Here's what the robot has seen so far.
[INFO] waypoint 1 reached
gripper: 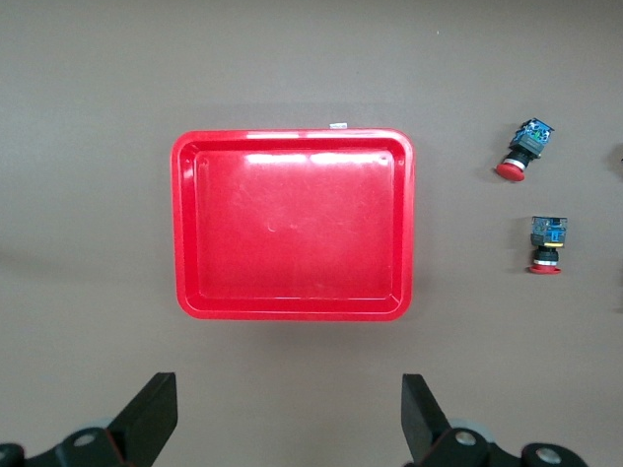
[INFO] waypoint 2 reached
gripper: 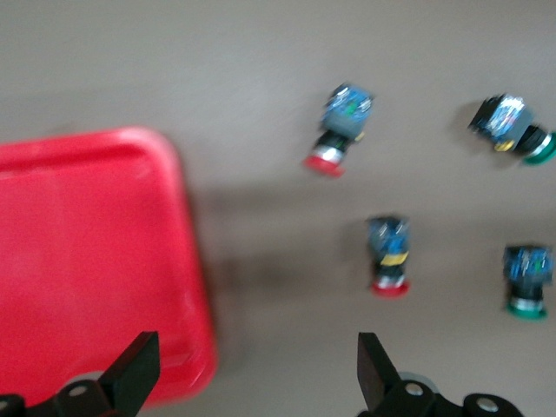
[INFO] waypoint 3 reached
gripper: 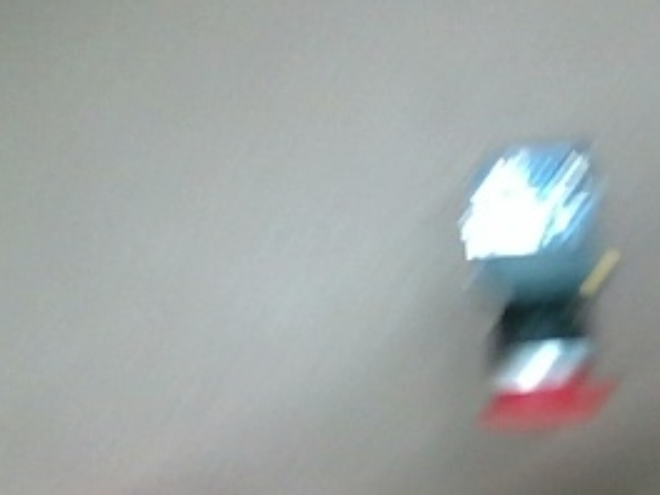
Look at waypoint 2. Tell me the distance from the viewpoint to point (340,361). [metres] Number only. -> 0.381
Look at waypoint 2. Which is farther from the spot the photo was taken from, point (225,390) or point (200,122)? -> point (225,390)
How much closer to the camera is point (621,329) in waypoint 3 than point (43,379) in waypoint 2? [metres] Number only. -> 0.045
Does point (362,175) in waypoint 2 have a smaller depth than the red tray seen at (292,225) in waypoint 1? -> yep
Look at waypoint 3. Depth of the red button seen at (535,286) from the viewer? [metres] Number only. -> 0.295
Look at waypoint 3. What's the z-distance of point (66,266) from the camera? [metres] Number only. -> 0.323
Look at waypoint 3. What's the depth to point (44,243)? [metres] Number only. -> 0.324
